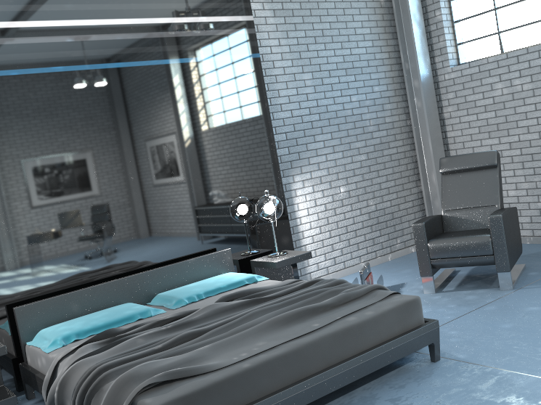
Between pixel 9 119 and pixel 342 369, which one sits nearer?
pixel 342 369

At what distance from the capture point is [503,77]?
6.61 metres

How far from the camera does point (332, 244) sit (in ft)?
22.0

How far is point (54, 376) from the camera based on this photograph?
396 centimetres

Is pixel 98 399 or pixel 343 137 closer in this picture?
pixel 98 399

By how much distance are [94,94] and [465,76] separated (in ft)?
13.2

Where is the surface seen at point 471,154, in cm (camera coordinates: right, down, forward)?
(185, -44, 588)

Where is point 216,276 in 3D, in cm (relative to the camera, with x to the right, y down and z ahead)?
(-45, 62, 539)

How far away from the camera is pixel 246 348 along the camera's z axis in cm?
346

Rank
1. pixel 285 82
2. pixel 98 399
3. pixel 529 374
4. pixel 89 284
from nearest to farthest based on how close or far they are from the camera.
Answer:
pixel 98 399, pixel 529 374, pixel 89 284, pixel 285 82

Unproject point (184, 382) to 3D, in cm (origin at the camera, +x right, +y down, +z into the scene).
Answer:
(-41, 87, 312)

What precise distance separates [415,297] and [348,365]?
2.21 ft

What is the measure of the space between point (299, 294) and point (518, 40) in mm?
4081

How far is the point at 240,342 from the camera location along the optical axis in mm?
3539

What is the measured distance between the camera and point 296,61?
6.52 meters

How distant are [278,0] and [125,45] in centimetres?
183

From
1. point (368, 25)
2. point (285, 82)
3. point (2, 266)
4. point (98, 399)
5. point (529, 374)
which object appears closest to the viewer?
point (98, 399)

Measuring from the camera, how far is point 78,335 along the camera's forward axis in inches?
172

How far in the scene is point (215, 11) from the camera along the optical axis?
5822 millimetres

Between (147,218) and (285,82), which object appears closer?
(147,218)

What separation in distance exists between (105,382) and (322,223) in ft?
12.0

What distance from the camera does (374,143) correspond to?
710 centimetres

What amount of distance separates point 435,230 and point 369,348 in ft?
7.55
